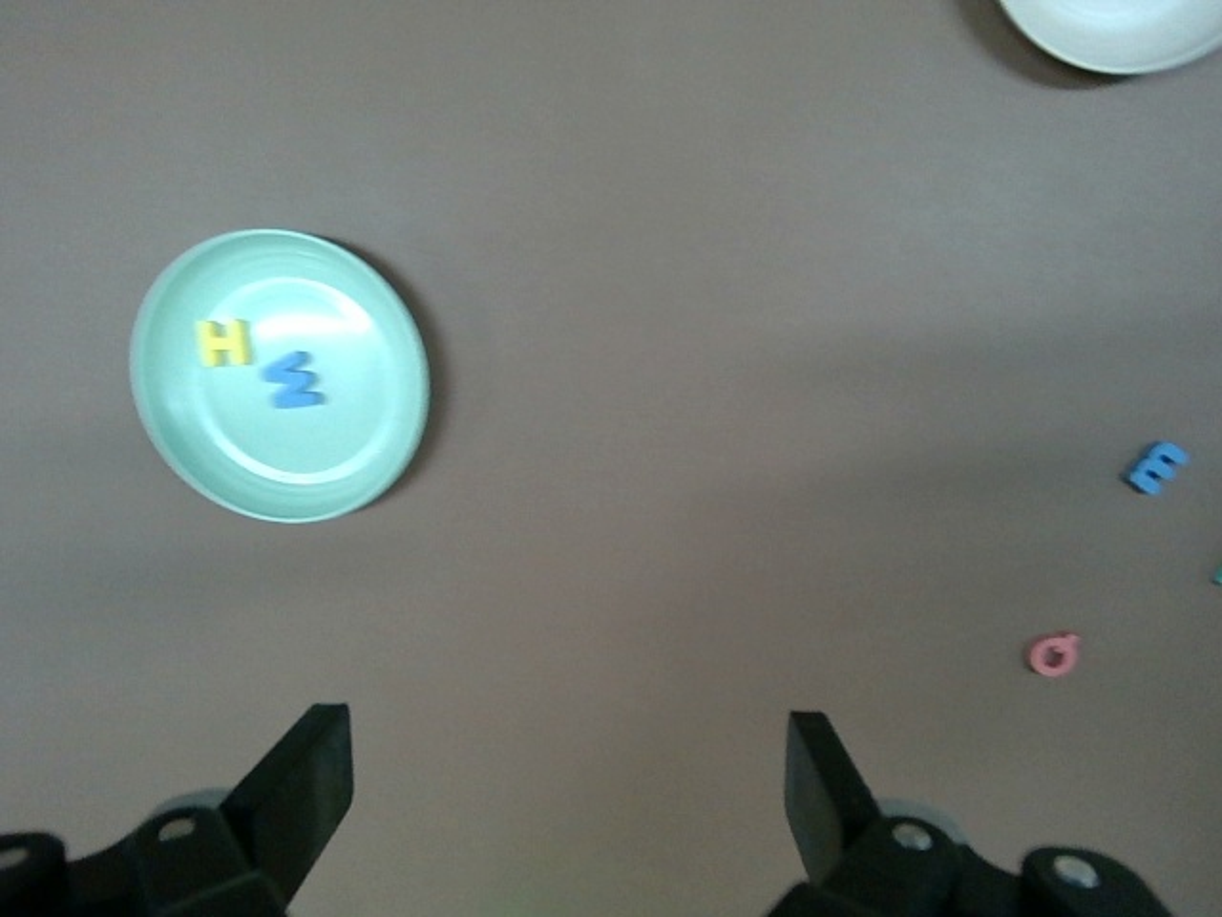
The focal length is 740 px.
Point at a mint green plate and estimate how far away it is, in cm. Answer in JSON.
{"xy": [365, 449], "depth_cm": 52.8}
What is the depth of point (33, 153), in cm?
49.5
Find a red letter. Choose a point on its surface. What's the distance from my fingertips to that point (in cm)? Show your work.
Where the fingertips would meet: pixel (570, 746), depth ~ 16.4 cm
Red letter: pixel (1053, 658), depth ~ 56.7 cm
Ahead = object depth - fingertip depth = 56.7 - 16.4 = 40.3 cm
Right of the fingertips ~ 34.7 cm
Down from the fingertips ~ 8.6 cm
Distance = sqrt(ahead**2 + right**2 + down**2) = sqrt(40.3**2 + 34.7**2 + 8.6**2) = 53.9 cm
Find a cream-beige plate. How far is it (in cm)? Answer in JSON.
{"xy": [1117, 29], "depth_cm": 46.7}
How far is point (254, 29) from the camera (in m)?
0.48
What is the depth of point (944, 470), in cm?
53.7
